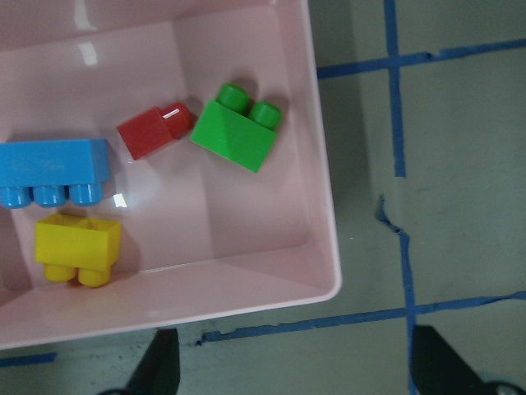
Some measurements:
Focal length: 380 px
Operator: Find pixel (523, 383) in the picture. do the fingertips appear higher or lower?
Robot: higher
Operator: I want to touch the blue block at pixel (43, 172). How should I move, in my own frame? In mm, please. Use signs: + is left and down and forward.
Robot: +196, -65, +162
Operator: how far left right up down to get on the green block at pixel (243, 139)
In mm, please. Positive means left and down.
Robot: +30, -92
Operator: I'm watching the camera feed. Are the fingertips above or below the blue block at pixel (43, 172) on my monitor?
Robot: below
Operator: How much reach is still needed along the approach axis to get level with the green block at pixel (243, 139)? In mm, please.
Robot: 163
